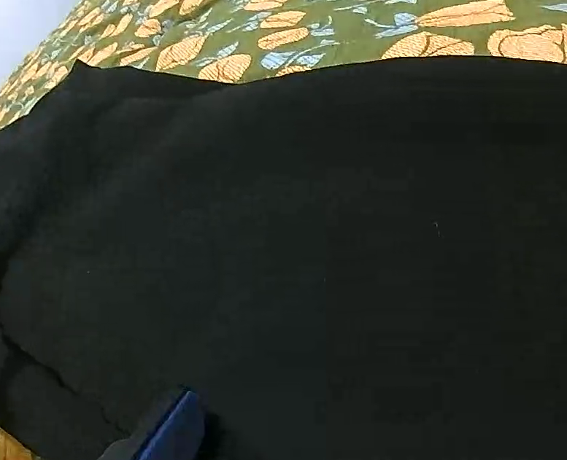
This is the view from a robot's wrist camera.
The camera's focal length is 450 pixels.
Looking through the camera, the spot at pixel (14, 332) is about 17 cm away.
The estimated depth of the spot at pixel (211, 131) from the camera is 17 cm.
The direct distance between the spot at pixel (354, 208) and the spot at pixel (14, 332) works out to 15 cm.
